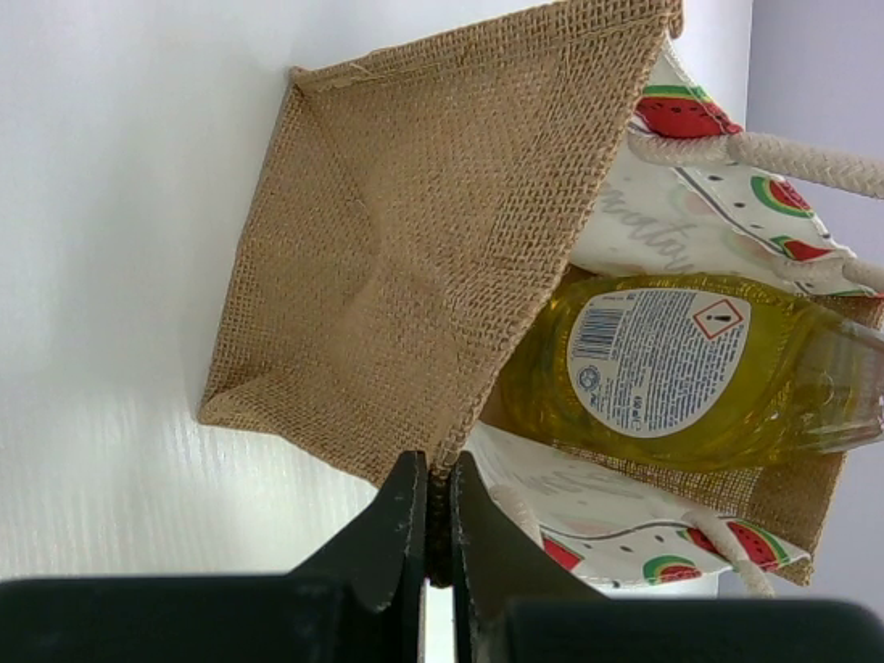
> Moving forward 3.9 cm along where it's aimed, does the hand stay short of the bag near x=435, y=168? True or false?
true
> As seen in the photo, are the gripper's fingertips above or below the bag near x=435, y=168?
below
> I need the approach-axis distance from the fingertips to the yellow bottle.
9.2 cm
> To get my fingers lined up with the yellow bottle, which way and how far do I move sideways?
right 11.1 cm
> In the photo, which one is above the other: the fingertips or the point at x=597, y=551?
the fingertips
